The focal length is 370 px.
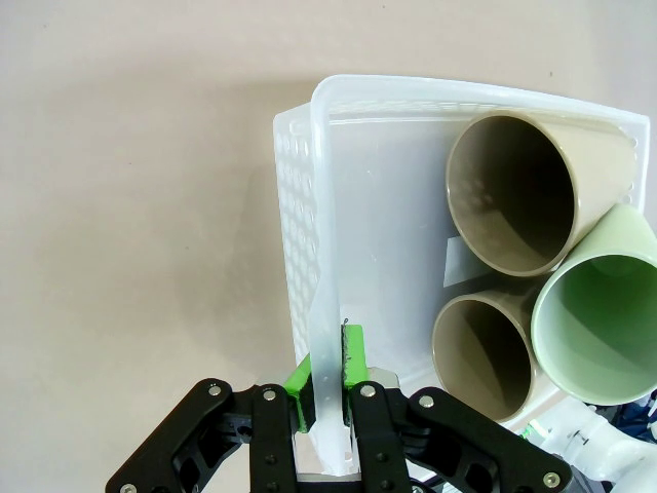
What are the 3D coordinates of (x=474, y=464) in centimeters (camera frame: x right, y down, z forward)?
(3.9, 5.7, 8.3)

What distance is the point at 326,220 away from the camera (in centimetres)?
11.8

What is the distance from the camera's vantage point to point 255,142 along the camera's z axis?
0.183 metres

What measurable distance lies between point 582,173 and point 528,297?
87mm

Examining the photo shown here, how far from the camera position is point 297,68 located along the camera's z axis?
17.7cm

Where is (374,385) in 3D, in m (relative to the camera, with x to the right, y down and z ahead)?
(0.014, 0.041, 0.110)

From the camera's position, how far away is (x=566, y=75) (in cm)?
24.3

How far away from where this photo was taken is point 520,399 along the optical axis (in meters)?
0.198

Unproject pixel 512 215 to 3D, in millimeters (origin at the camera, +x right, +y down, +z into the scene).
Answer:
(117, -23, 216)

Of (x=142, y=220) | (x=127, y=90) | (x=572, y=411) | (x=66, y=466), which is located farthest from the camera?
(x=572, y=411)

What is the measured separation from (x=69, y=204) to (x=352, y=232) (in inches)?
6.16

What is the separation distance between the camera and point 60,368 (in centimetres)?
17.8

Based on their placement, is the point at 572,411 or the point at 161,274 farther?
the point at 572,411

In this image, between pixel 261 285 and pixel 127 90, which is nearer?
pixel 127 90

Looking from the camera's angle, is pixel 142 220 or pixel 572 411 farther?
pixel 572 411

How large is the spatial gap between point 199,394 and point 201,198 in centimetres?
11.0

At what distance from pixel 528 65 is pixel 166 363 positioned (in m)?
0.322

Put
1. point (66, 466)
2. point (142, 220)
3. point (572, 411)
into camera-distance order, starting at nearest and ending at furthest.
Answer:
1. point (142, 220)
2. point (66, 466)
3. point (572, 411)

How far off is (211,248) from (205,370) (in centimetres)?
7.9

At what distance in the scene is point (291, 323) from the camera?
0.224m

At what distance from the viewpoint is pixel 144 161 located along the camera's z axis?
16.5 centimetres

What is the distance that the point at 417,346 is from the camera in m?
0.260

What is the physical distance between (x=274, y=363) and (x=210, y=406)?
135 mm
